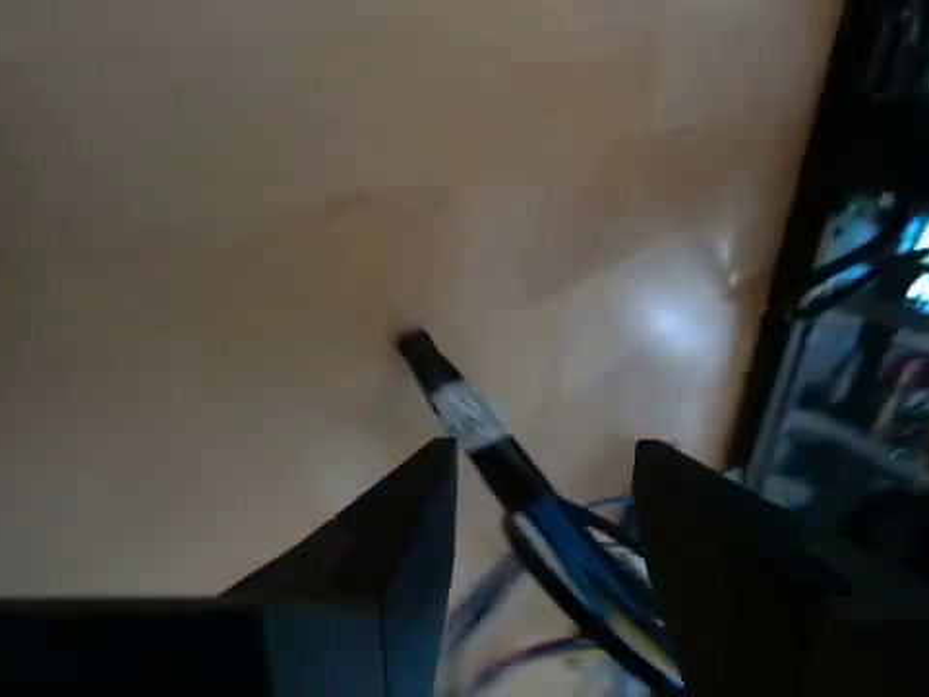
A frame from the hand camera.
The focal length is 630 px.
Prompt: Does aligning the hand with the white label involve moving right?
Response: No

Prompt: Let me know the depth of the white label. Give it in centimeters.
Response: From the lens, the white label is about 14.5 cm away.

